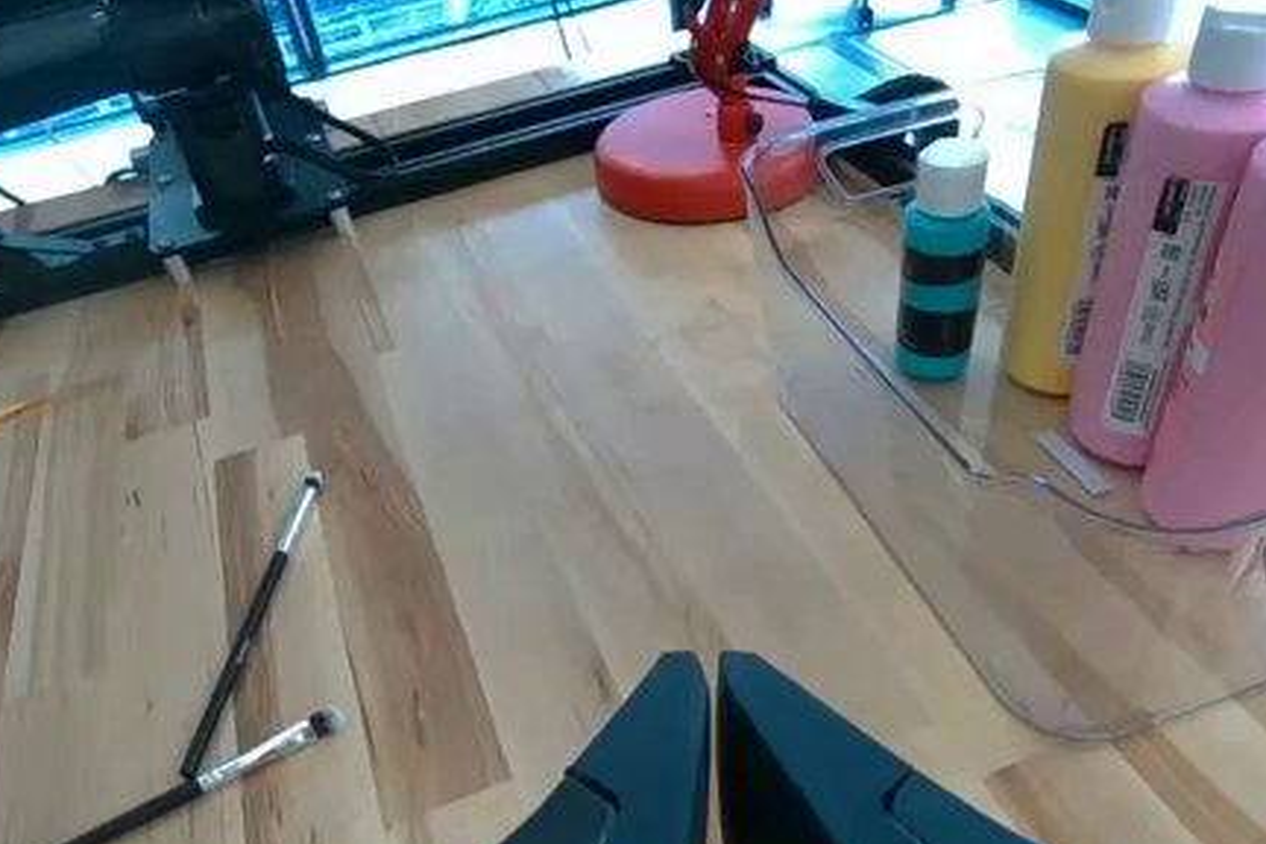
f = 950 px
Prompt: Is the small teal bottle at column 948, row 212 narrow enough to fit between the fingers when they open to 2cm?
Response: No

Prompt: Tell me whether the small teal bottle at column 948, row 212 needs to go down or up in the image to reach the yellow bottle at column 1103, row 68.
Response: Up

Prompt: Tell me which way the small teal bottle at column 948, row 212 should move sideways to be centred in the frame.
Response: Left

Prompt: Should the yellow bottle at column 1103, row 68 be moved right or left so that it lands in the horizontal middle of the photo?
Response: Left

